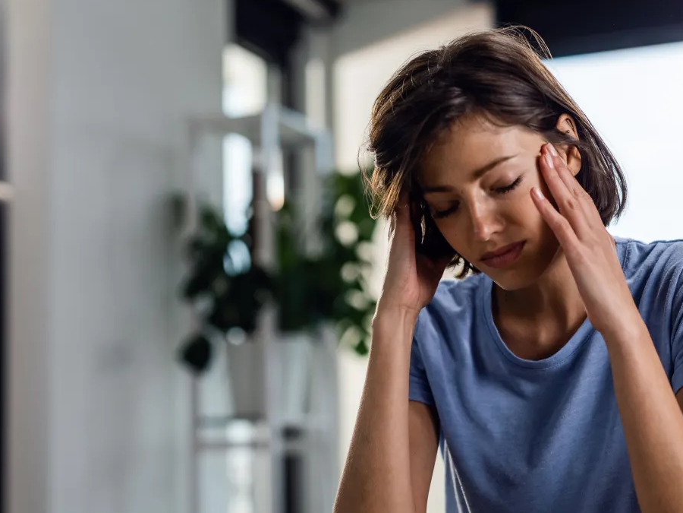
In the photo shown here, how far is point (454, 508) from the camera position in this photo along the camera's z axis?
1.18 m

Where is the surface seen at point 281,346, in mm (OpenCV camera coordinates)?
(-206, 309, 2915)

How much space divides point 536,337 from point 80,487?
1661 mm

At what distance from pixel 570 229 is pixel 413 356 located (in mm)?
311

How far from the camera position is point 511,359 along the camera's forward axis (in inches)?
42.9

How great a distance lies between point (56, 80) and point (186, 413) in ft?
3.94

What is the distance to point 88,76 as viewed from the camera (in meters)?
2.46

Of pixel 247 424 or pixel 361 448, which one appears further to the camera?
pixel 247 424

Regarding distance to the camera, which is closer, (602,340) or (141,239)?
(602,340)

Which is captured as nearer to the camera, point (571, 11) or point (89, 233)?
point (89, 233)

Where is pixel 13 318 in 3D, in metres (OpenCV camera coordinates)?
(-0.90, 0.17, 2.28)

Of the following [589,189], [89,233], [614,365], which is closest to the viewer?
[614,365]

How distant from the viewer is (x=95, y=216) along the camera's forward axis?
96.7 inches

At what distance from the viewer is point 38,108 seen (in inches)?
89.7

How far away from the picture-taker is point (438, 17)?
3828 millimetres

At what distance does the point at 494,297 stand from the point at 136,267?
168cm

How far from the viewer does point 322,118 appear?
4.00m

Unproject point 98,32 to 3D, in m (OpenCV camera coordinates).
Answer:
(-0.73, -0.67, 2.51)

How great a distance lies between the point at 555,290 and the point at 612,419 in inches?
6.9

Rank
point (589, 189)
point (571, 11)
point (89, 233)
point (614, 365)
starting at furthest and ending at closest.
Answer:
1. point (571, 11)
2. point (89, 233)
3. point (589, 189)
4. point (614, 365)

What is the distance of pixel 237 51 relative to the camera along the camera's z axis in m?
3.59

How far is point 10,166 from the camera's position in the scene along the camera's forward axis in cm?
231

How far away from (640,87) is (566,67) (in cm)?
32
